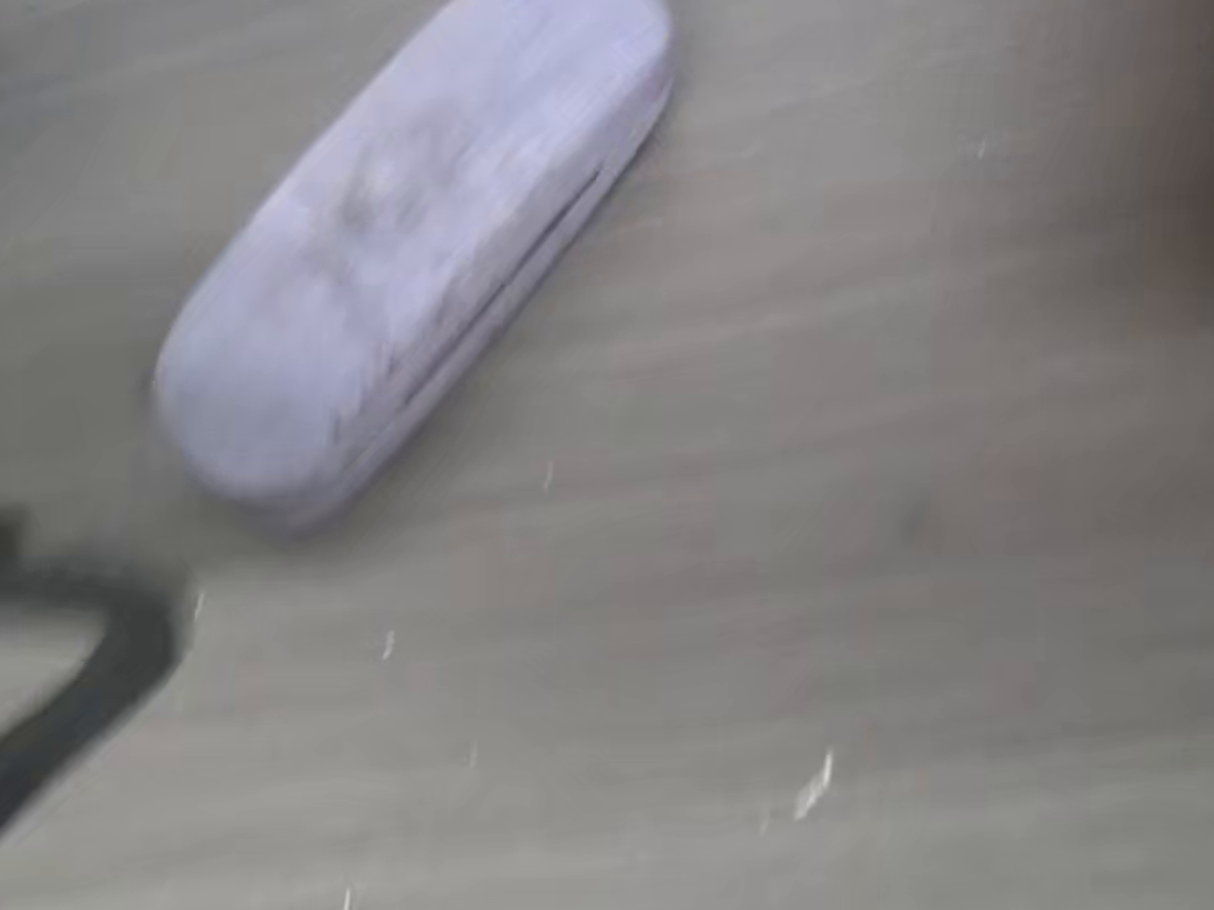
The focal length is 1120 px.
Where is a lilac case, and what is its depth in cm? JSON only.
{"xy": [341, 314], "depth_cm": 28.3}
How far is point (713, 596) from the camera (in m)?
0.258
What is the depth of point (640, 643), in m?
0.258
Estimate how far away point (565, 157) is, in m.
0.290
